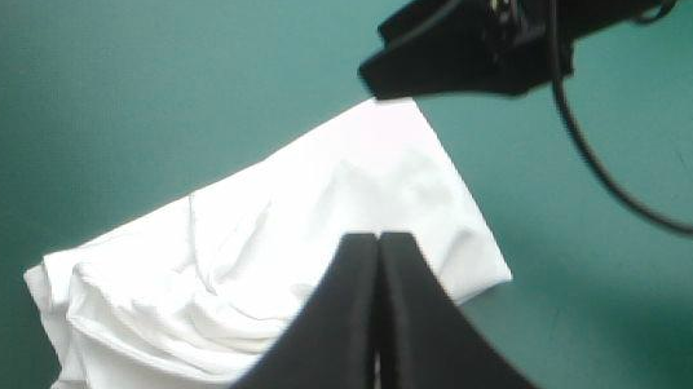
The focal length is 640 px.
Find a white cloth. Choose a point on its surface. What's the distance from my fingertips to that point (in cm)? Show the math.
Where the fingertips would meet: at (384, 277), depth ≈ 12.0 cm
White cloth: at (167, 305), depth ≈ 39.0 cm
Ahead = object depth - fingertip depth = 39.0 - 12.0 = 27.0 cm
Right of the fingertips ≈ -12.8 cm
Down from the fingertips ≈ 8.8 cm
Distance = √(ahead² + right² + down²) = √(27.0² + (-12.8)² + 8.8²) = 31.1 cm
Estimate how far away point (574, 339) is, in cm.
43.3
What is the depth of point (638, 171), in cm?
50.0
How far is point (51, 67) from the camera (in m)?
0.465
